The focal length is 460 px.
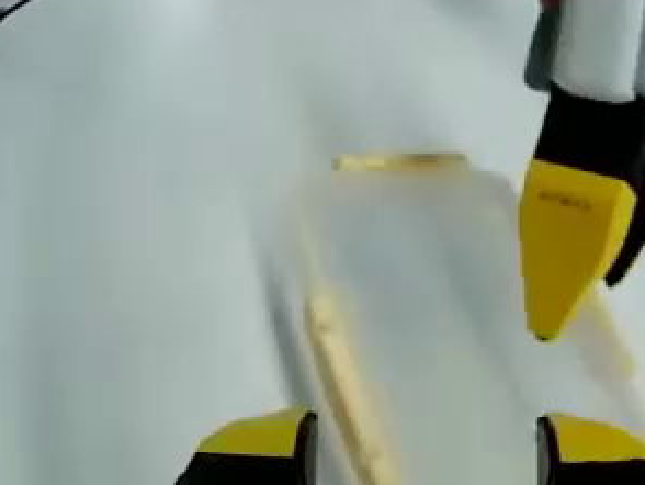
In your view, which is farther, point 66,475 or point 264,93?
point 264,93

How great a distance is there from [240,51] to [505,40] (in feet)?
1.088

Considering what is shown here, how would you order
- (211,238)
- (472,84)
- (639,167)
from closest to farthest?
(639,167), (211,238), (472,84)

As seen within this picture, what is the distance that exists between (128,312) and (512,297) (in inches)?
8.06

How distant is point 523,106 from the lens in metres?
0.392

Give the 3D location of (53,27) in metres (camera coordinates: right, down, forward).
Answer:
(-0.233, -0.167, 0.309)

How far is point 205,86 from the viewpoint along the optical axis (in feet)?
0.994

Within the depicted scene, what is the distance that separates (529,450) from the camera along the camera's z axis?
0.194 m

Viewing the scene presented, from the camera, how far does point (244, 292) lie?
0.219 meters

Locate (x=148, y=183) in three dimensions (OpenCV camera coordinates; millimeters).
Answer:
(-98, -31, 244)

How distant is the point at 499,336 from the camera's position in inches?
9.15

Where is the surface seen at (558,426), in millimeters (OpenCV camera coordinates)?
(54, 46, 95)

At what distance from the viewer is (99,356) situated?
7.21 inches

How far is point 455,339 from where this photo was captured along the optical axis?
227 millimetres

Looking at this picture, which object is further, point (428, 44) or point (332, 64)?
point (428, 44)

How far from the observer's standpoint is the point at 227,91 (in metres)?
0.305

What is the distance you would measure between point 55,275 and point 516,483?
23.7cm

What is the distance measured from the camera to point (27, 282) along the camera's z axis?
192 mm

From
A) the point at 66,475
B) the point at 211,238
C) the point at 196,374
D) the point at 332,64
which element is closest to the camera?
the point at 66,475

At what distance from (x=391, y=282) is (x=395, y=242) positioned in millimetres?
27

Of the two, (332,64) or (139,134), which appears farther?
(332,64)

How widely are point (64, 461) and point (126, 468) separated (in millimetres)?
27

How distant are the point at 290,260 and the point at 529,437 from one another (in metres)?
0.149
